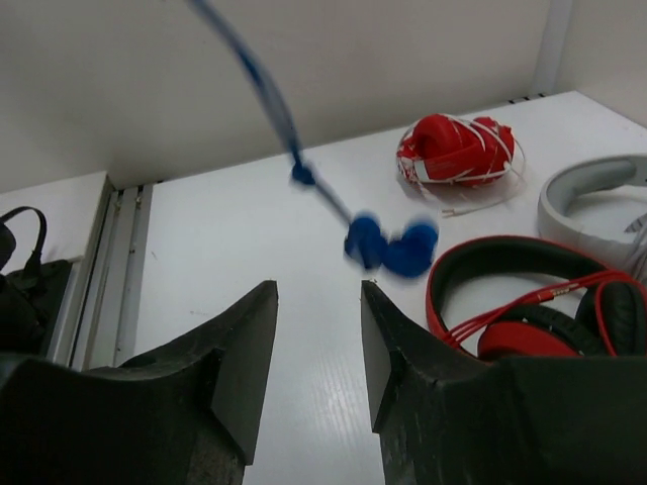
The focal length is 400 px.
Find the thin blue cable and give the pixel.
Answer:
(264, 91)

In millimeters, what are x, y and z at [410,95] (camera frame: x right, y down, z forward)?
(130, -239, 656)

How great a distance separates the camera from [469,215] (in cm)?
46.0

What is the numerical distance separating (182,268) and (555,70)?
2.281 ft

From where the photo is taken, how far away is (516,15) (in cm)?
62.1

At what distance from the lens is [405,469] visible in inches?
2.79

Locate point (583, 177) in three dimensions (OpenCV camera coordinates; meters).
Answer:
(0.276, -0.069, 0.431)

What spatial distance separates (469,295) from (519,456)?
1.196 ft

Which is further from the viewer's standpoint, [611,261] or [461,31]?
[461,31]

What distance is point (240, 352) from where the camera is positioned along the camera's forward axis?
0.091 m

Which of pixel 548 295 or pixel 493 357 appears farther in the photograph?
pixel 548 295

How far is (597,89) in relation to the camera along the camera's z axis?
618mm

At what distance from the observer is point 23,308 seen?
369mm

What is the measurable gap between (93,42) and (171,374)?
0.577m

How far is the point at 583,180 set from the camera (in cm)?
43.1

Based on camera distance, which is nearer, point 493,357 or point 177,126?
point 493,357

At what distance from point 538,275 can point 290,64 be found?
1.423ft

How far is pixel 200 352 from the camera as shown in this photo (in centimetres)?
8.0
